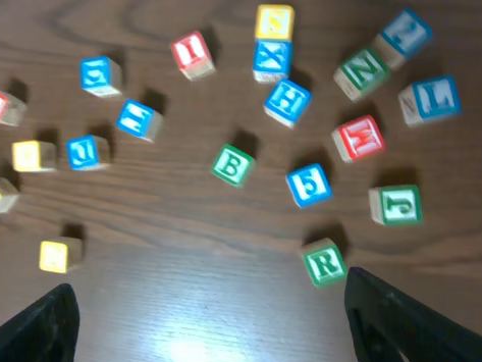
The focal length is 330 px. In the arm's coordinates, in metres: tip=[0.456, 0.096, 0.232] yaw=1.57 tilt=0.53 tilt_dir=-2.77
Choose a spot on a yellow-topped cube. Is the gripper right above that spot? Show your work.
Yellow-topped cube: pixel (275, 18)
Spot straight below the gripper: (251, 231)
Offset right in the picture ≈ 0.023 m
Offset up in the picture ≈ 0.193 m
Picture right, in the arm's axes = (cos(yaw), sin(yaw)) = (cos(1.57), sin(1.57)) = (0.001, 1.000)
Picture up, in the arm's axes = (-sin(yaw), cos(yaw)) = (-1.000, 0.001)
Move = offset right × picture right + offset up × picture up = 0.023 × (0.001, 1.000) + 0.193 × (-1.000, 0.001) = (-0.193, 0.023) m
Target = tip + move = (0.456, 0.096) + (-0.193, 0.023) = (0.263, 0.119) m
Distance to move = √((-0.193)² + 0.023²) = 0.194 m
Lined up (within 0.02 m)? 0.194 ≥ 0.02, so no
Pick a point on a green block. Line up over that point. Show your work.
Green block: pixel (234, 162)
Spot straight below the gripper: (251, 231)
Offset right in the picture ≈ -0.014 m
Offset up in the picture ≈ 0.065 m
Picture right, in the arm's axes = (cos(yaw), sin(yaw)) = (cos(1.57), sin(1.57)) = (0.001, 1.000)
Picture up, in the arm's axes = (-sin(yaw), cos(yaw)) = (-1.000, 0.001)
Move = offset right × picture right + offset up × picture up = -0.014 × (0.001, 1.000) + 0.065 × (-1.000, 0.001) = (-0.065, -0.014) m
Target = tip + move = (0.456, 0.096) + (-0.065, -0.014) = (0.391, 0.082) m
Distance to move = √((-0.065)² + (-0.014)²) = 0.066 m
Lined up to begin with (within 0.02 m)? 0.066 ≥ 0.02, so no
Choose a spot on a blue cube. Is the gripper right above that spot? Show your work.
Blue cube: pixel (288, 100)
Spot straight below the gripper: (251, 231)
Offset right in the picture ≈ 0.034 m
Offset up in the picture ≈ 0.119 m
Picture right, in the arm's axes = (cos(yaw), sin(yaw)) = (cos(1.57), sin(1.57)) = (0.001, 1.000)
Picture up, in the arm's axes = (-sin(yaw), cos(yaw)) = (-1.000, 0.001)
Move = offset right × picture right + offset up × picture up = 0.034 × (0.001, 1.000) + 0.119 × (-1.000, 0.001) = (-0.119, 0.034) m
Target = tip + move = (0.456, 0.096) + (-0.119, 0.034) = (0.337, 0.130) m
Distance to move = √((-0.119)² + 0.034²) = 0.124 m
Lined up (within 0.02 m)? 0.124 ≥ 0.02, so no
